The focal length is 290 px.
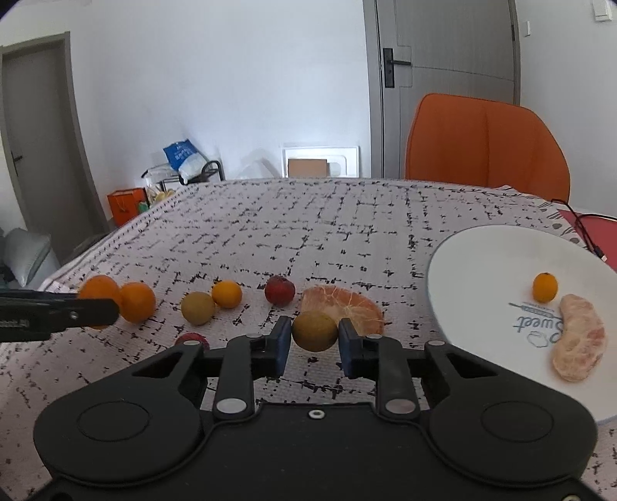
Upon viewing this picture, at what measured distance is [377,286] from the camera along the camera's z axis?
240 mm

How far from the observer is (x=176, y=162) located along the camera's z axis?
1702 mm

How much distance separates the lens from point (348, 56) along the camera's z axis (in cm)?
133.7

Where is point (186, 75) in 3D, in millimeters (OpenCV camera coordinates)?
(-904, -1238, 1565)

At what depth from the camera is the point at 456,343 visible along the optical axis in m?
0.138

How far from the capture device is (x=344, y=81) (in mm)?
1426

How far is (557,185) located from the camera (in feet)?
1.742

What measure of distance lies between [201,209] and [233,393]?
41.4cm

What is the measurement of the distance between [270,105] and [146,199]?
48.35 inches

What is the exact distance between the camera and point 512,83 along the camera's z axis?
3.734 ft

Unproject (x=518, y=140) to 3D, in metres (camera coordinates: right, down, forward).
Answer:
(0.536, -0.302, 0.583)

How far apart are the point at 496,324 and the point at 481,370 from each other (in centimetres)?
14.5

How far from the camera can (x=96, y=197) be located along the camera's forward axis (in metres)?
2.088

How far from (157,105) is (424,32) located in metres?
1.890

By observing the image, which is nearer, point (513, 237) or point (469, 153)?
point (513, 237)

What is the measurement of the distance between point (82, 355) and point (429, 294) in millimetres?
287

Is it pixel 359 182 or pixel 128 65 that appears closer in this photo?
pixel 359 182

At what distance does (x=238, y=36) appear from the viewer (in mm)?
1368

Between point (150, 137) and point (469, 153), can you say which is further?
point (150, 137)

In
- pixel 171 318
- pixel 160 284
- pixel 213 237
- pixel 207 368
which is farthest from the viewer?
pixel 213 237

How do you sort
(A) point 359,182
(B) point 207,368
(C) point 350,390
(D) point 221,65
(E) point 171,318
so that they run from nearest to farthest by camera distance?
(B) point 207,368 → (C) point 350,390 → (E) point 171,318 → (A) point 359,182 → (D) point 221,65

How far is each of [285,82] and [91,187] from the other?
203.0 cm

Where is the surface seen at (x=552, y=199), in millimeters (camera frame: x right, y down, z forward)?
(599, -138, 540)
